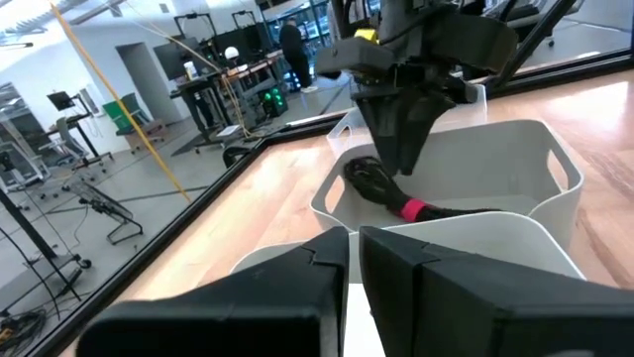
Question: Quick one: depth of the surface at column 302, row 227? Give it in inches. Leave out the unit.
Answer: 16

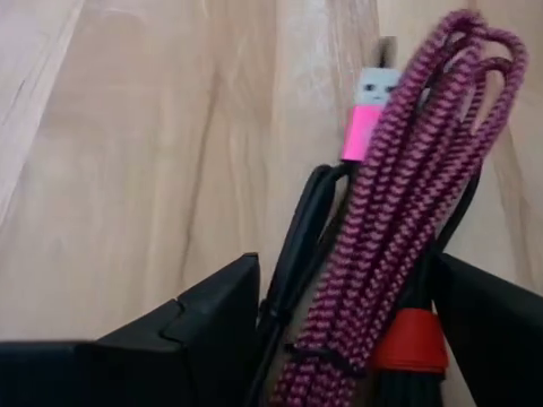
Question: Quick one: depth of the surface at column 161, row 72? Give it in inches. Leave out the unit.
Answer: 6

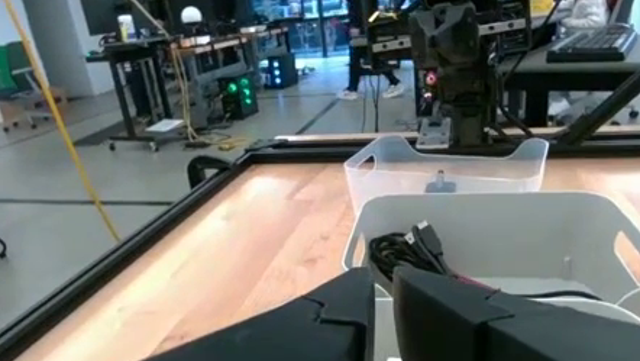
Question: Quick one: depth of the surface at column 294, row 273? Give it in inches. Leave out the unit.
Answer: 18

